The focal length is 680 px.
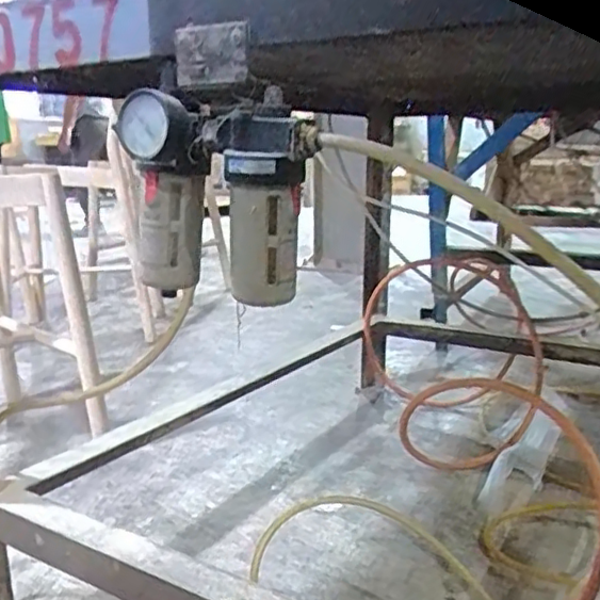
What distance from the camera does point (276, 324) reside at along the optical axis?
93.73 inches

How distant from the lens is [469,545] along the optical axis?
1.125 meters

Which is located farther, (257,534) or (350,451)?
(350,451)

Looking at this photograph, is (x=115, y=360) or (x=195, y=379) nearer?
(x=195, y=379)

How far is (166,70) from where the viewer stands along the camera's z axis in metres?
0.529

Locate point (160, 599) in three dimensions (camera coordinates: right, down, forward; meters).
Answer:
(-0.145, 0.312, 0.689)

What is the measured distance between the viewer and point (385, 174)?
59.36 inches

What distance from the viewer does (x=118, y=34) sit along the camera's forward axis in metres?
0.550

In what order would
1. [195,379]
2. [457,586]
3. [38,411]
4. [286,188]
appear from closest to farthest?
1. [286,188]
2. [457,586]
3. [38,411]
4. [195,379]

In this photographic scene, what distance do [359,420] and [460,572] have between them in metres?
0.595

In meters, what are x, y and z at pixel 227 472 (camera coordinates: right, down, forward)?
(-0.148, 0.351, 1.365)

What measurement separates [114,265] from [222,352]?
0.765 metres

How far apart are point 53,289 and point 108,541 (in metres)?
1.874

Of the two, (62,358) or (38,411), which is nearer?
(38,411)

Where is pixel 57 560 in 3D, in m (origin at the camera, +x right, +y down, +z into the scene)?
(-0.281, 0.301, 0.765)

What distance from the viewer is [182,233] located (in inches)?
21.89

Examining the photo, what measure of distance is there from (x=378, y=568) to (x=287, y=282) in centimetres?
68.9

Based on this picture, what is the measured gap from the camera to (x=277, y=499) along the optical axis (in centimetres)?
123.6

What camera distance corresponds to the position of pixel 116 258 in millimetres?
2741

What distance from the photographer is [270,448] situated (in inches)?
57.21

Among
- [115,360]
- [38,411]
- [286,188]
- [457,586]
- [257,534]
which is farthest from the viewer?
[115,360]

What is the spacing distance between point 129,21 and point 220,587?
52.3 cm

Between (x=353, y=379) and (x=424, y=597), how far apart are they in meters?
0.902
